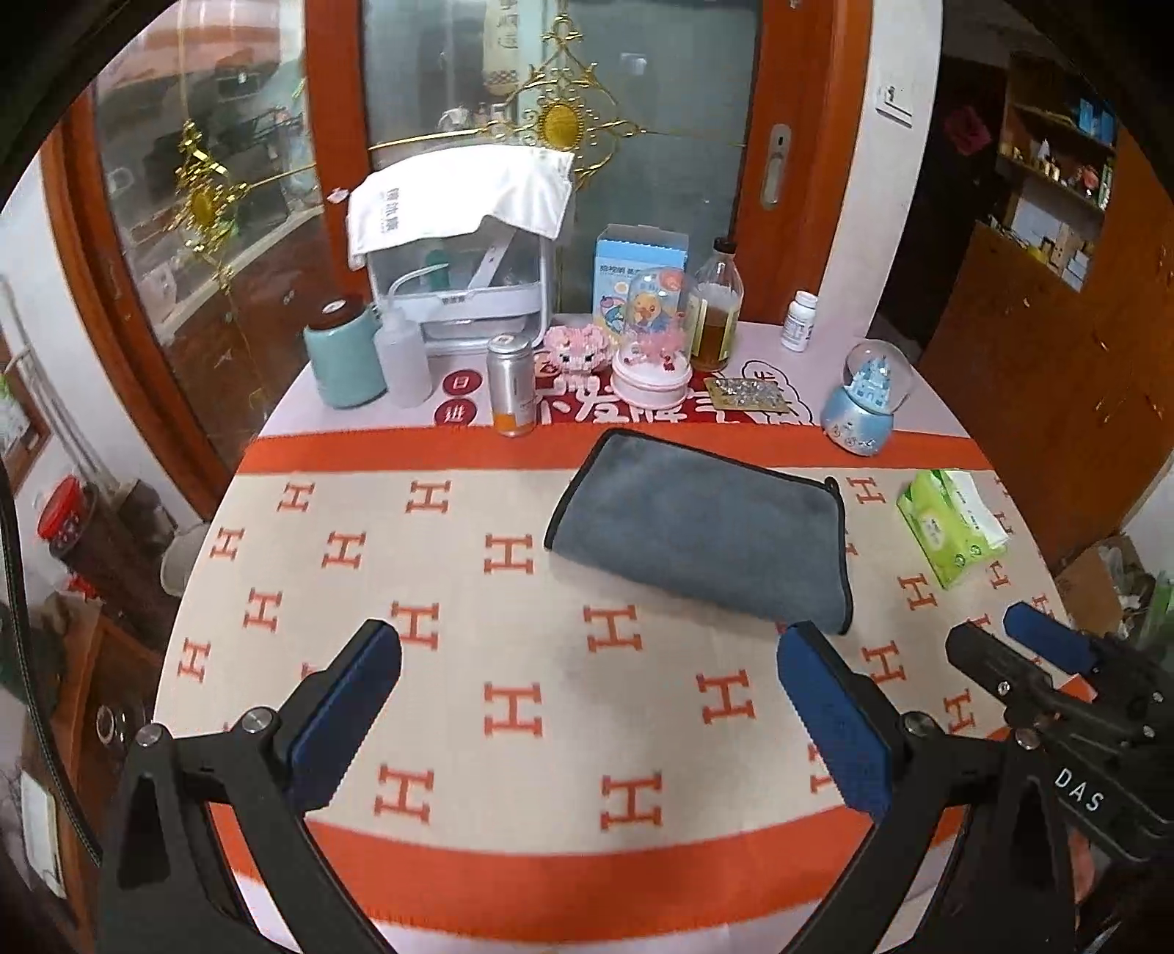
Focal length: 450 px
Out of the brown bottle at x=715, y=309 and the metal can, the one further from the camera is the brown bottle.
The range from the camera to the grey towel is 43.9 cm.
The z-distance from the camera to the squeeze bottle at x=402, y=360 is 51.8 cm.
Given the orange-and-cream tablecloth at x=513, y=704 and the snow globe, the farther one from the lens is the snow globe.
From where the picture was taken, the white appliance is about 52.3 cm away.
Seen from the camera, the pink dome toy lies at a depth of 54.1 cm.
The span of the metal can from edge to edge is 5.2 cm.
